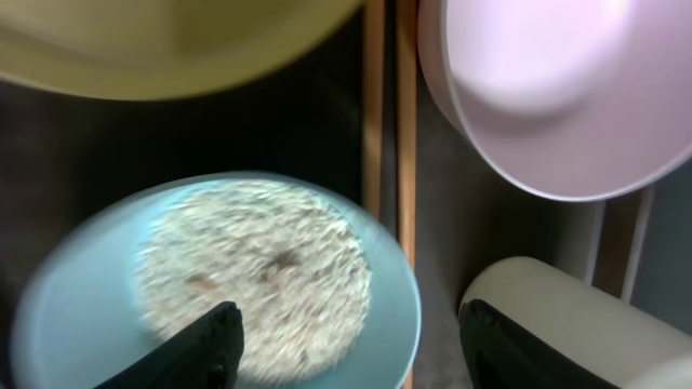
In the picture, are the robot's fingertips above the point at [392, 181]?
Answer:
No.
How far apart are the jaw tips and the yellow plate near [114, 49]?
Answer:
Something like 115 millimeters.
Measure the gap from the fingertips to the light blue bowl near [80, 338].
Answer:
roughly 100 millimeters
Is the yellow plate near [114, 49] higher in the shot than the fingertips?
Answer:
Yes.
